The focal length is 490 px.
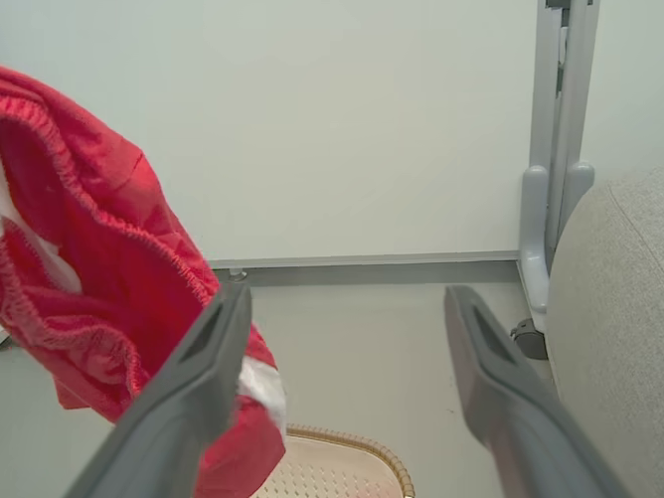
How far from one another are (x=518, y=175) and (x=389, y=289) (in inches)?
12.35

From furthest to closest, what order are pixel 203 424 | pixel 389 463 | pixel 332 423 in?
1. pixel 332 423
2. pixel 389 463
3. pixel 203 424

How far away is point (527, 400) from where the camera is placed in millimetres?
77

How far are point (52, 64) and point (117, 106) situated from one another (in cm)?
12.9

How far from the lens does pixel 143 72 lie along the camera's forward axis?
817 mm

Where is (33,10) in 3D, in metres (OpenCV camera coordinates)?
(-0.492, -0.393, 0.793)

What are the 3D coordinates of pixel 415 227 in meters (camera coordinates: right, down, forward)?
(0.150, -0.038, 0.877)

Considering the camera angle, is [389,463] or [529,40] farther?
[529,40]

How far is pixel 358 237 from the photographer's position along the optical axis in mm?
909

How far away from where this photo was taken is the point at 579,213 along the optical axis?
53.7 centimetres

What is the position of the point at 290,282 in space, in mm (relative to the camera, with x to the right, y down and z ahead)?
(-86, 72, 1020)

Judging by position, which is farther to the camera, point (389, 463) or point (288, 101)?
point (288, 101)

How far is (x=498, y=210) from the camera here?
0.833 m

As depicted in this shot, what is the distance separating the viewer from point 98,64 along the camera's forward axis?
821 millimetres

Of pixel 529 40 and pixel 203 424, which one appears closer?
pixel 203 424

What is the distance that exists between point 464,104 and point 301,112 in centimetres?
25.9

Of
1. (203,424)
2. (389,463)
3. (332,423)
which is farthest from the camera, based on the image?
(332,423)

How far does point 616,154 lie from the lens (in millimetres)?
749

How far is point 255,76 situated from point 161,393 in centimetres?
77.8

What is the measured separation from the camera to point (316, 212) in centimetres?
89.7

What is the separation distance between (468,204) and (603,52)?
0.959 feet

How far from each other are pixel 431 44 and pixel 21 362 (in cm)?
93.6

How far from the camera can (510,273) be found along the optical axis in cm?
92.1
